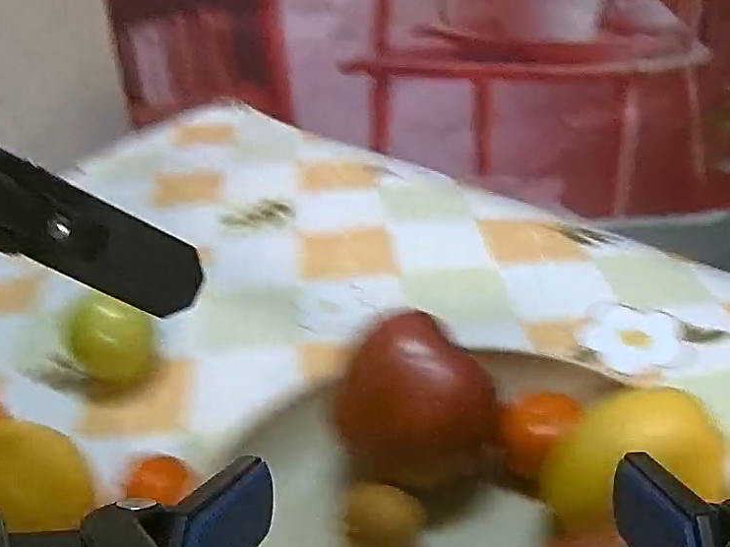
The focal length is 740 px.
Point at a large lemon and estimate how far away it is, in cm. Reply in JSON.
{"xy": [671, 425], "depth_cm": 22.4}
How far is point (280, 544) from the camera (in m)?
0.253
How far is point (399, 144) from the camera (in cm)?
90.8
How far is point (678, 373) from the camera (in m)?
0.329
